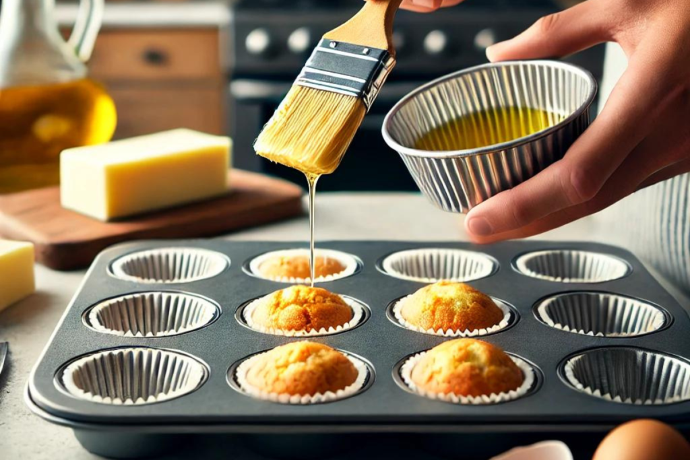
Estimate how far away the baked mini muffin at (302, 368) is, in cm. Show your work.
Edges: (245, 378), (356, 369)
Physical span ≈ 5.3 cm
Span in pixels = √((356 − 245)² + (378 − 369)²) = 111 px
Focal length ≈ 1180 px
Distance from the camera = focal length × physical span / span in pixels = 1180 × 5.3 / 111 = 56.3 cm
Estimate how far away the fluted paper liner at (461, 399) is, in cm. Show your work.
Edges: (400, 376), (534, 382)
Physical span ≈ 6.2 cm
Span in pixels = √((534 − 400)² + (382 − 376)²) = 134 px
Distance from the camera = focal length × physical span / span in pixels = 1180 × 6.2 / 134 = 54.6 cm
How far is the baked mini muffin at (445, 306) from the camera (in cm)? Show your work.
Edges: (400, 314), (501, 310)
Physical span ≈ 5.5 cm
Span in pixels = √((501 − 400)² + (314 − 310)²) = 101 px
Distance from the camera = focal length × physical span / span in pixels = 1180 × 5.5 / 101 = 64.3 cm
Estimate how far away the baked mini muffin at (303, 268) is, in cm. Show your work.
Edges: (258, 267), (345, 267)
Physical span ≈ 5.4 cm
Span in pixels = 345 − 258 = 87 px
Distance from the camera = focal length × physical span / span in pixels = 1180 × 5.4 / 87 = 73.2 cm
